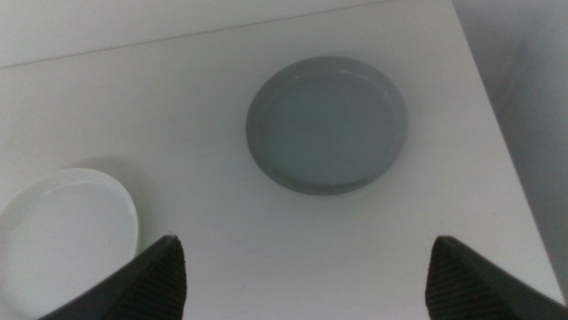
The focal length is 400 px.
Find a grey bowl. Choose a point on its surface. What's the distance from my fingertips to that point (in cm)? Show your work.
Where the fingertips would meet: at (306, 266), depth ~ 11.9 cm
Grey bowl: at (326, 119), depth ~ 49.3 cm
Ahead = object depth - fingertip depth = 49.3 - 11.9 = 37.4 cm
Right of the fingertips ~ 4.5 cm
Down from the fingertips ~ -8.0 cm
Total distance = sqrt(ahead**2 + right**2 + down**2) = sqrt(37.4**2 + 4.5**2 + (-8.0)**2) = 38.5 cm
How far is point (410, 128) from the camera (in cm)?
47.5
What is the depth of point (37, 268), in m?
0.452
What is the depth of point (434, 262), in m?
0.113
